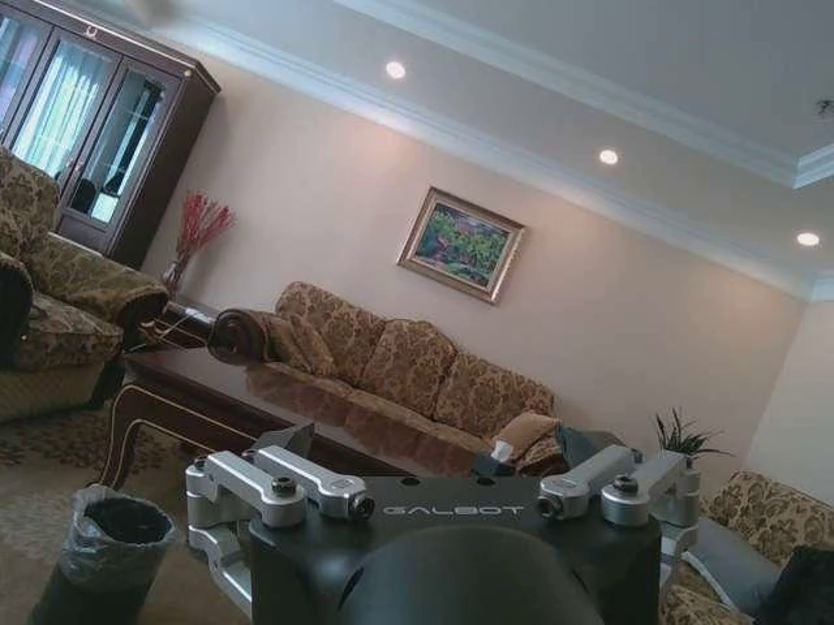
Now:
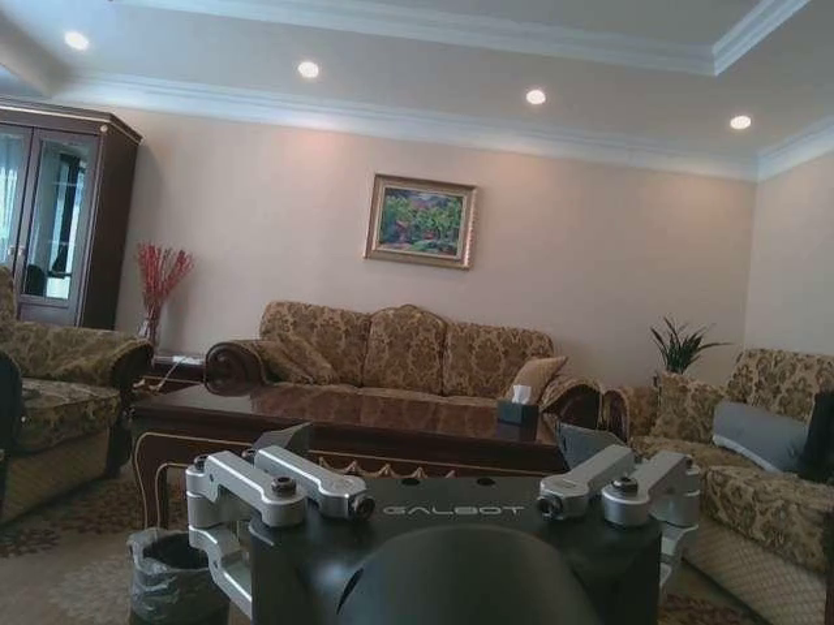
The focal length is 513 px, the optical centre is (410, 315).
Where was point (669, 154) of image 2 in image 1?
[726, 248]
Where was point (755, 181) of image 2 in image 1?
[806, 300]
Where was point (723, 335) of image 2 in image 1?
[728, 445]
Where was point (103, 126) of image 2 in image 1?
[187, 71]
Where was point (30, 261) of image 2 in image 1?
[86, 176]
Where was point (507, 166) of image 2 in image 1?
[562, 214]
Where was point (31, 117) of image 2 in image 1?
[125, 45]
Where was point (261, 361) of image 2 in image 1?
[267, 337]
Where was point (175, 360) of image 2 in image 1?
[187, 312]
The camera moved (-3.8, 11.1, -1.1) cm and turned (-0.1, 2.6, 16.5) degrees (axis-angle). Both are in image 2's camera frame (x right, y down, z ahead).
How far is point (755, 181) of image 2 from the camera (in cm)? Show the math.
In image 1: (806, 300)
Lens distortion: small
Corrected for the turn = (806, 300) rotated by (0.1, -2.6, -16.5) degrees = (751, 195)
Shift in y = 195 - 181 = 14 px
Pixels from centre = 195 - 315 = -120 px
Depth = (focal length * move down - pixels from centre * move ahead) / shift = (513 * 11.1 - (-120) * (-1.1)) / 14 = (5694.3 - 132) / 14 = 5562.3 / 14 = 397.3 cm
